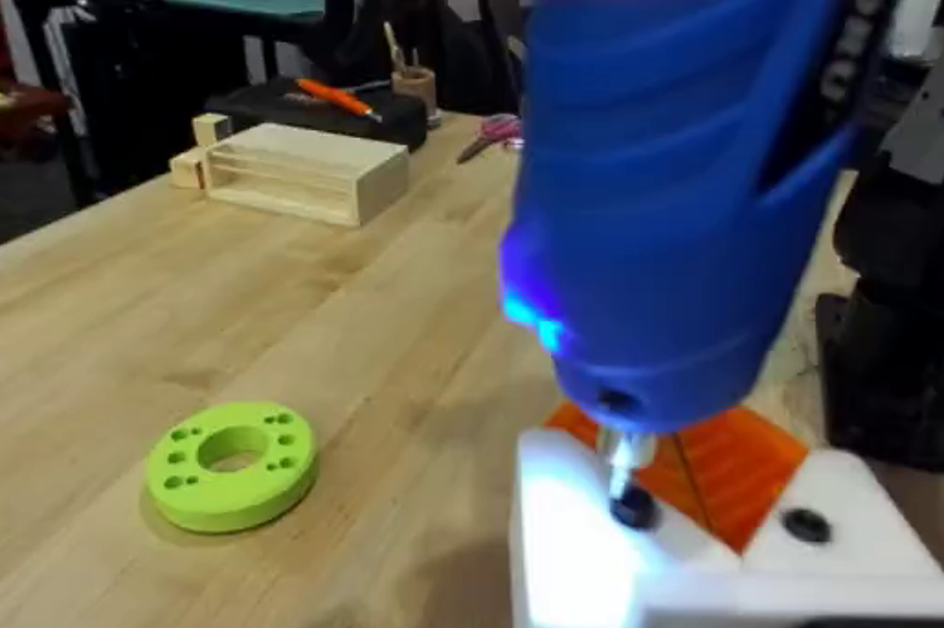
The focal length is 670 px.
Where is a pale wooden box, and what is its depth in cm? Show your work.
Location: (331, 179)
Opposite edges: (207, 156), (404, 190)
Apparent size = sqrt((404 - 207)**2 + (190 - 156)**2) = 200 px
Real size ~ 20.8 cm
Depth = focal length * real size / apparent size = 670 * 20.8 / 200 = 69.7 cm
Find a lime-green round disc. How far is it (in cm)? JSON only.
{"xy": [217, 500], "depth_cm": 33.9}
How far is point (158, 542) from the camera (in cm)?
34.0
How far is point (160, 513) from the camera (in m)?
0.356
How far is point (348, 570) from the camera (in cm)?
33.1
